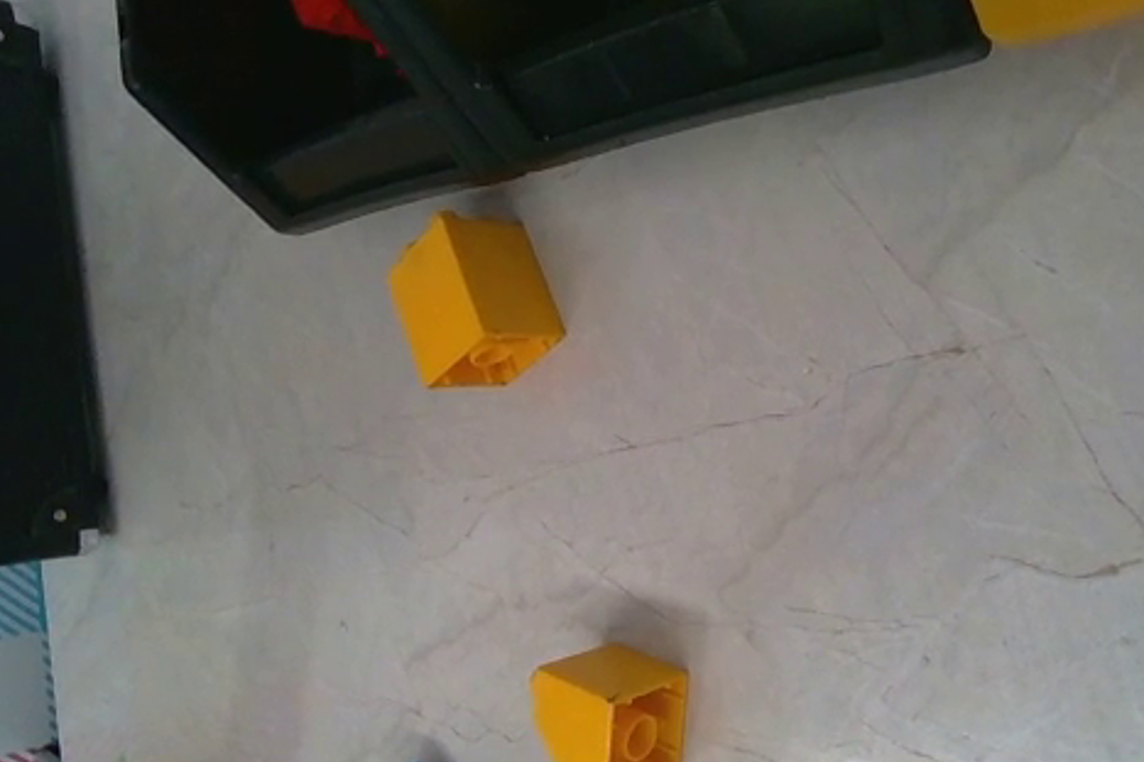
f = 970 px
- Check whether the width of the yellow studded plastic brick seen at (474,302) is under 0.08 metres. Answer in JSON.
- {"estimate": true}
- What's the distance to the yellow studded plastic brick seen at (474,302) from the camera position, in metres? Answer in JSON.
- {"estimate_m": 0.263}
